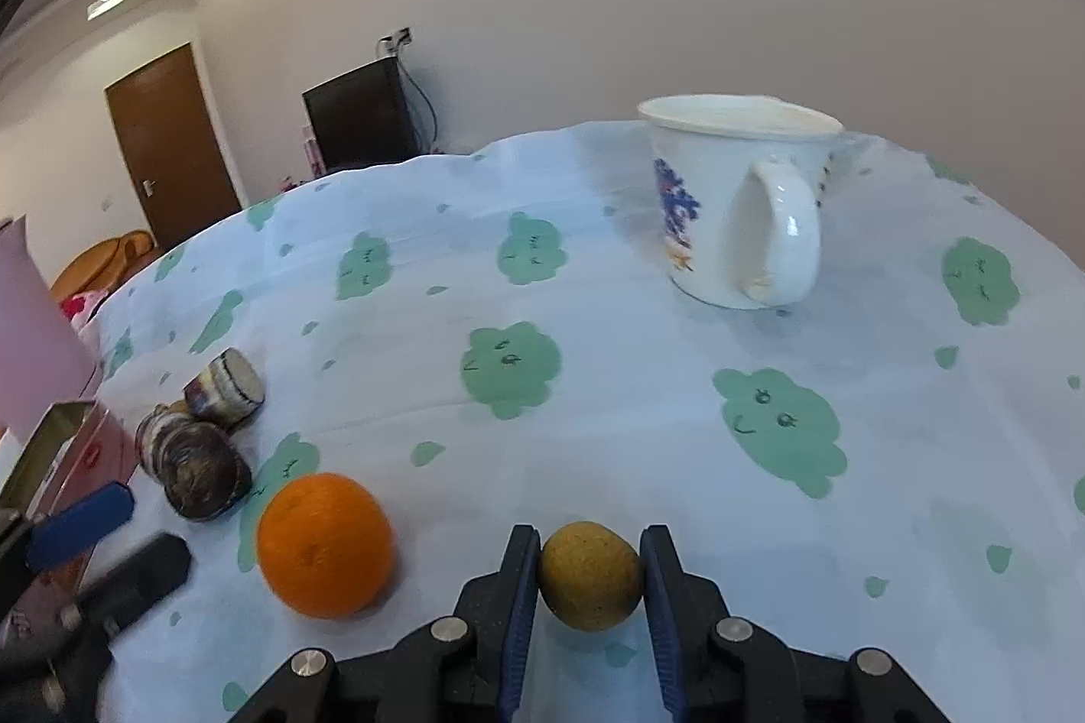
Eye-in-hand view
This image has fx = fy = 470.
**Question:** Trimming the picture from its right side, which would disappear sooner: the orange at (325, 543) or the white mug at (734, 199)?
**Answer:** The white mug

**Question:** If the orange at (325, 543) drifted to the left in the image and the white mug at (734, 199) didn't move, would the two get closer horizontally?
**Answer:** No

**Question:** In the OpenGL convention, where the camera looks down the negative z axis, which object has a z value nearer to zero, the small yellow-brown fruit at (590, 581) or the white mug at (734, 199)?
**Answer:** The small yellow-brown fruit

